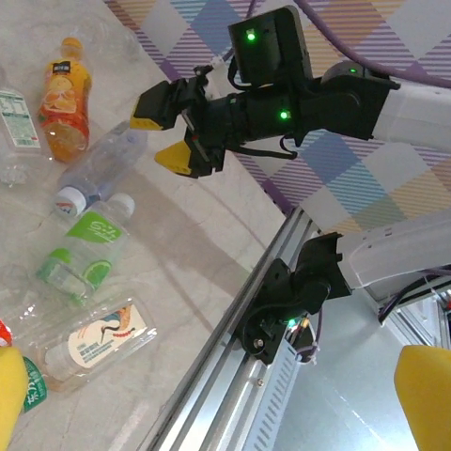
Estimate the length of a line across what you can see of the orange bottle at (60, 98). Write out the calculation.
Physical size ≈ 5.0 cm
Edge pixels: (43, 98), (86, 100)
Apparent size = √((86 − 43)² + (100 − 98)²) = 43 px
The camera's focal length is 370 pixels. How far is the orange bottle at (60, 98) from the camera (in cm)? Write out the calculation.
Distance from the camera = focal length × physical size / apparent size = 370 × 5.0 / 43 = 43.0 cm
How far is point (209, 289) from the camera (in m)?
0.518
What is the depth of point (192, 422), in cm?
40.0
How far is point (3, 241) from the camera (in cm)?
36.7
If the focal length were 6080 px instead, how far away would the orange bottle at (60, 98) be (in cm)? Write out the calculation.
Distance from the camera = focal length × physical size / apparent size = 6080 × 5.0 / 43 = 707.0 cm
